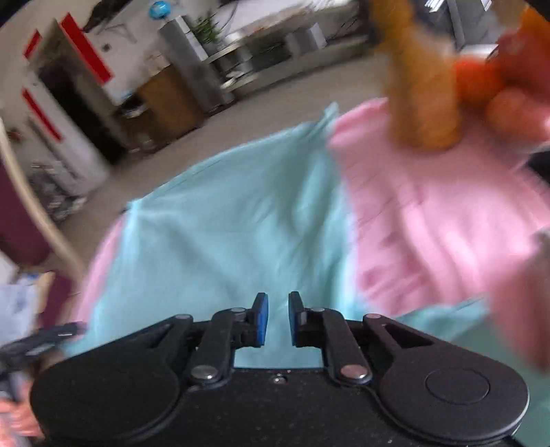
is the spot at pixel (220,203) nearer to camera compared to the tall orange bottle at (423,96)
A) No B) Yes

A

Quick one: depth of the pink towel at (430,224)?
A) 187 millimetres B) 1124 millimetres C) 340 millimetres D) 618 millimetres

A

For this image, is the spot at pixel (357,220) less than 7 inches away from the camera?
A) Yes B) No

B

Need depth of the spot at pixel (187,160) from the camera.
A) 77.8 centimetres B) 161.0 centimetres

B

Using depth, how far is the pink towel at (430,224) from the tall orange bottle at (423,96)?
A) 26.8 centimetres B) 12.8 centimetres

B

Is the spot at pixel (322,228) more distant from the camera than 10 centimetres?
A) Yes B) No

A

